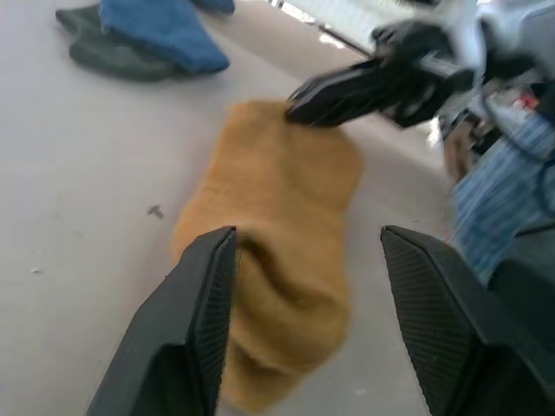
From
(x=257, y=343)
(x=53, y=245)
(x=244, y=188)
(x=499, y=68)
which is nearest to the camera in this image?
(x=257, y=343)

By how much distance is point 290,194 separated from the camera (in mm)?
183

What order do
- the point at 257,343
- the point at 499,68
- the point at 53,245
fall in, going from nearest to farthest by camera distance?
the point at 257,343, the point at 53,245, the point at 499,68

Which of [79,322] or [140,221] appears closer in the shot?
[79,322]

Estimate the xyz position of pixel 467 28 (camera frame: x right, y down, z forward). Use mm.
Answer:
(117, -113, 209)

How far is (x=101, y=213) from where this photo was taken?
0.151 m

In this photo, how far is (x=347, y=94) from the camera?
0.207 m

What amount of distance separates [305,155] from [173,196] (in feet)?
0.265

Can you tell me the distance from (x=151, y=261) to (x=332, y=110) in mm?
140

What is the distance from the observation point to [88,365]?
4.21 inches

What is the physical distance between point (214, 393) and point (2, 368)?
2.91 inches

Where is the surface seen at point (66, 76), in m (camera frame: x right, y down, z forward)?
(-0.135, -0.086, 0.214)

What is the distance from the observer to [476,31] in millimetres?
213

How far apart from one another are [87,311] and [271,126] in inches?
5.42

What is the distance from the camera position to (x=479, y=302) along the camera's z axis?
64 millimetres

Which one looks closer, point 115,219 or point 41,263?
point 41,263

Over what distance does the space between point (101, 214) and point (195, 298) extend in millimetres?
107

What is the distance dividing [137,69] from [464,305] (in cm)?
25.6

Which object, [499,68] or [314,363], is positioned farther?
[499,68]

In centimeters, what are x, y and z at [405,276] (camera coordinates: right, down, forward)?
(3.2, 1.7, 8.7)

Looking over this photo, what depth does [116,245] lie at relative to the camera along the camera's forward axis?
5.57 inches

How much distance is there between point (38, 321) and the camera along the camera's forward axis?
0.110 m

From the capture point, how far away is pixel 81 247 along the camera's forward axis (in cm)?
13.5
